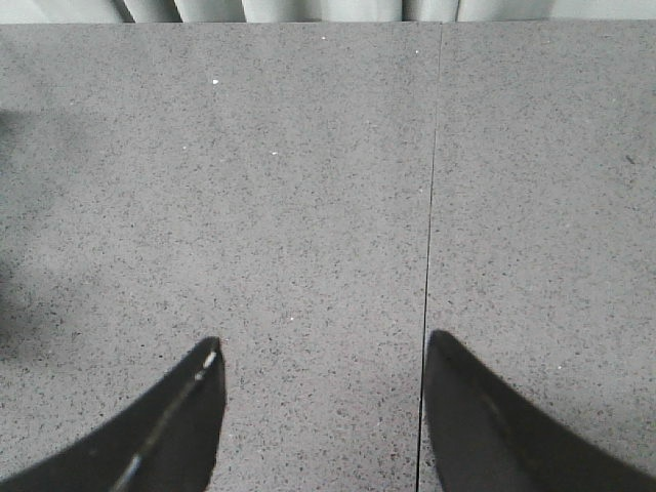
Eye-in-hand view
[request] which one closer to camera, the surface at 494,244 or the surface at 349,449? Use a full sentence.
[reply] Measured from the camera, the closer of the surface at 494,244 and the surface at 349,449 is the surface at 349,449.
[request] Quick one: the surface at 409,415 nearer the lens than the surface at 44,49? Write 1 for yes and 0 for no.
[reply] 1
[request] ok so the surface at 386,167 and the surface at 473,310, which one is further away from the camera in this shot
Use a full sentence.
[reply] Between the surface at 386,167 and the surface at 473,310, the greater distance from the camera belongs to the surface at 386,167.
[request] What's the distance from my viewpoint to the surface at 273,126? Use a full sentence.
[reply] The surface at 273,126 sits 51.6 centimetres from the camera.
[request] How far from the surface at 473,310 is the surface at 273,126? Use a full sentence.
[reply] Going straight from the surface at 273,126 to the surface at 473,310 covers 26.8 centimetres.
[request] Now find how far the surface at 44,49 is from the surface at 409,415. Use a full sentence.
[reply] The segment joining the surface at 409,415 and the surface at 44,49 has a length of 60.2 centimetres.
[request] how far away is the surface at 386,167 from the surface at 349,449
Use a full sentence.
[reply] The 3D distance between the surface at 349,449 and the surface at 386,167 comes to 24.7 centimetres.
